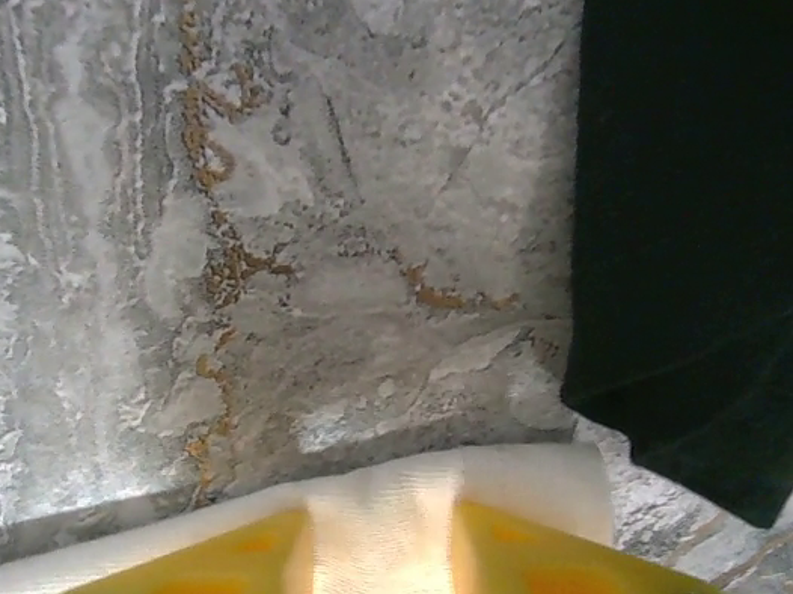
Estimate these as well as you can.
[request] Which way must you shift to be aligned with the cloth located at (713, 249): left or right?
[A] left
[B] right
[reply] [B] right
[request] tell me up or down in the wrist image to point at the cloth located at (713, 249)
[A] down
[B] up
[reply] [B] up
